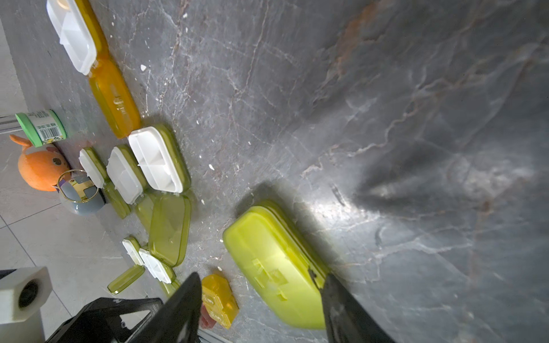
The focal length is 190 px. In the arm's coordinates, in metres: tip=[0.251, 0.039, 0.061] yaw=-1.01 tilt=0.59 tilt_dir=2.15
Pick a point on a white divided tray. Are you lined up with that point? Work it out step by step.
White divided tray: pixel (147, 144)
Spot straight below the gripper: (309, 218)
Offset right in the picture ≈ -0.161 m
Offset up in the picture ≈ 0.024 m
Picture right, in the arm's axes = (cos(yaw), sin(yaw)) = (cos(-1.01), sin(-1.01)) = (0.532, -0.847)
Picture up, in the arm's axes = (-sin(yaw), cos(yaw)) = (0.847, 0.532)
Move = offset right × picture right + offset up × picture up = -0.161 × (0.532, -0.847) + 0.024 × (0.847, 0.532) = (-0.065, 0.149) m
New position = tip + move = (0.251, 0.039) + (-0.065, 0.149) = (0.186, 0.188) m
Distance to move = √((-0.065)² + 0.149²) = 0.163 m
Lined up (within 0.02 m)? 0.163 ≥ 0.02, so no
